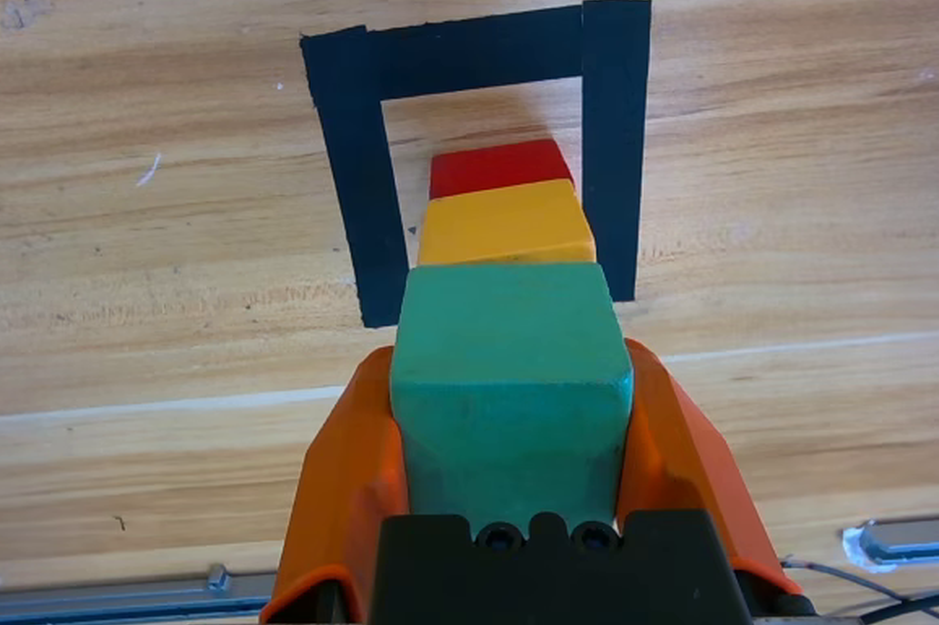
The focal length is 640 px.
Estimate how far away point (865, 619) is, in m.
0.352
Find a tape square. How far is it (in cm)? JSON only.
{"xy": [351, 179], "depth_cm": 21.1}
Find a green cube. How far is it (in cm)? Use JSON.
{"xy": [507, 379], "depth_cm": 10.7}
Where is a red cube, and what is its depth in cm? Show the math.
Location: (501, 169)
Edge pixels: (432, 177), (564, 159)
Span in pixels = √((564 - 432)² + (177 - 159)²) = 133 px
Actual span ≈ 3.9 cm
Distance = focal length × actual span / span in pixels = 640 × 3.9 / 133 = 18.8 cm
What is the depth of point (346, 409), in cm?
11.4
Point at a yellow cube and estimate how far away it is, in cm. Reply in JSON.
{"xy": [507, 228], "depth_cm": 15.1}
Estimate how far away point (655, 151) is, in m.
0.208
